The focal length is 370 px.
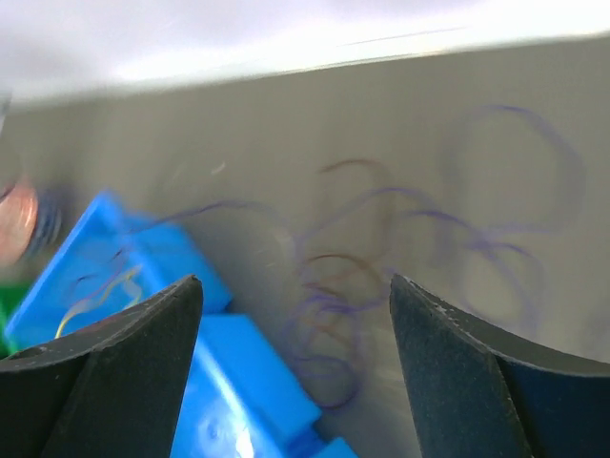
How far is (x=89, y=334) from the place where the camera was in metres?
0.09

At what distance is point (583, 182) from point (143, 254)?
1.234 ft

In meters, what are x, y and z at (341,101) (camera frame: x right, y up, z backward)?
(0.040, 0.141, -0.403)

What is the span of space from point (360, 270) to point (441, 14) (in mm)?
264

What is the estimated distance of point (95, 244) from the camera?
0.41m

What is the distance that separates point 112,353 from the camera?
0.08m

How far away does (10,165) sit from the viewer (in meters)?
0.68

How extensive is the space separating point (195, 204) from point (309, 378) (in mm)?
248

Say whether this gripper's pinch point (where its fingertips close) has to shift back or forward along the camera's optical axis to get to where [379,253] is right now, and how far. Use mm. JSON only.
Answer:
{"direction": "forward", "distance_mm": 208}

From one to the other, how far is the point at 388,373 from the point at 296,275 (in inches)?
5.11

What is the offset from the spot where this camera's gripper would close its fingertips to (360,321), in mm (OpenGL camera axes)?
(57, -64, -205)

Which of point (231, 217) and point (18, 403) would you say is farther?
point (231, 217)

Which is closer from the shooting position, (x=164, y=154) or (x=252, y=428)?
(x=252, y=428)

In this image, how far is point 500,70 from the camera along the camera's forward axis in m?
0.34

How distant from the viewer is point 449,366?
9.0cm

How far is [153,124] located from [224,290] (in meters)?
0.28

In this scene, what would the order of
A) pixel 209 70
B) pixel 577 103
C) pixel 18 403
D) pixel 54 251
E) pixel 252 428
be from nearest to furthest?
1. pixel 18 403
2. pixel 252 428
3. pixel 577 103
4. pixel 209 70
5. pixel 54 251

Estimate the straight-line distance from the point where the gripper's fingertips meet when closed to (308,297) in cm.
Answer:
23.6

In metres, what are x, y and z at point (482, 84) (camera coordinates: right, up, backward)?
(0.165, 0.137, -0.343)

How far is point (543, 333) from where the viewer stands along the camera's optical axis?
290 mm

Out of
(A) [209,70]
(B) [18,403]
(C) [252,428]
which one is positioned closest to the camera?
(B) [18,403]

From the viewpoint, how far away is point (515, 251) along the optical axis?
0.31m

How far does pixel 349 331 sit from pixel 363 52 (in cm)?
29.5

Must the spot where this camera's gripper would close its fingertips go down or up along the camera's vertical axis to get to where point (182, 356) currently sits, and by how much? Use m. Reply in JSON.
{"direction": "down", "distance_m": 0.021}

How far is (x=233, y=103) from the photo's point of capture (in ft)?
1.54

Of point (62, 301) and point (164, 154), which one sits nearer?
point (62, 301)

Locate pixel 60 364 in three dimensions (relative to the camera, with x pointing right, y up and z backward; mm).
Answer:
(-43, -23, -65)
